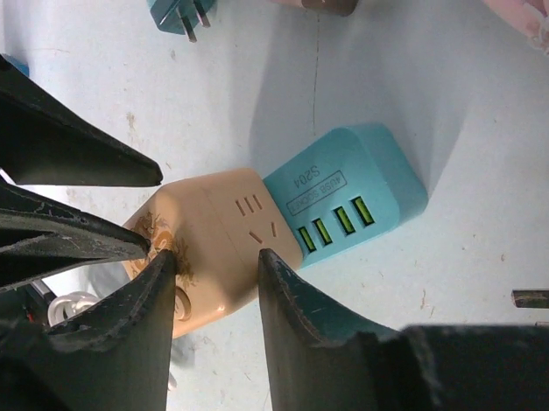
Prompt: If the goal is alignment with the teal power strip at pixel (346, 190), is the correct sideways move for the gripper right or left?
Response: right

Prompt: Which way along the image's horizontal axis does the beige cube-shaped plastic plug adapter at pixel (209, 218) need to go to meet the teal power strip? Reply with left or right.
Response: right

